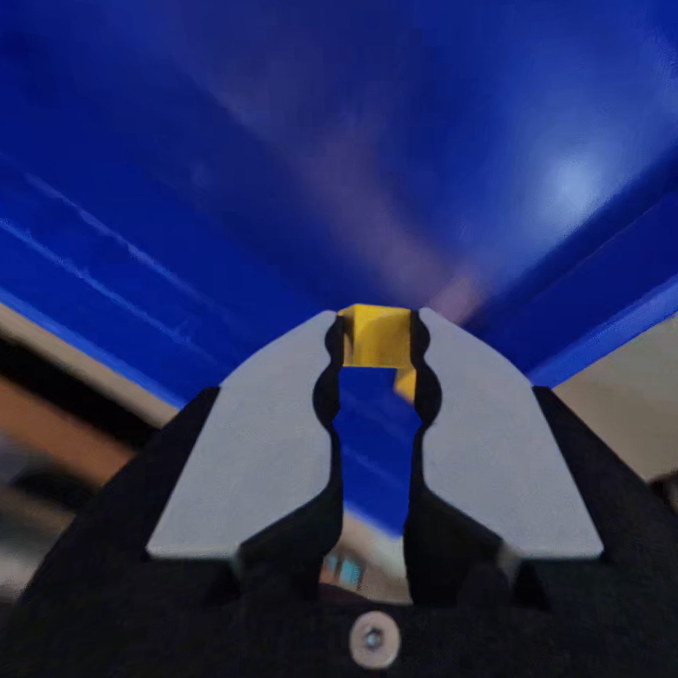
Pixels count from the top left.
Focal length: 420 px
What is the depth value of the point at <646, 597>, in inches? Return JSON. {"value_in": 2.0}
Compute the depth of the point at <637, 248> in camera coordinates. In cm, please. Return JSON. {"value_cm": 17.5}
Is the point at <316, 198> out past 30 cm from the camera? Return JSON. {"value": false}
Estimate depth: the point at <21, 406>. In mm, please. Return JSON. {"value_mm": 340}
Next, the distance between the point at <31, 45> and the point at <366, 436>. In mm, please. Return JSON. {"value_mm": 239}
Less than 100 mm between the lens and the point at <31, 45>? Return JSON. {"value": false}
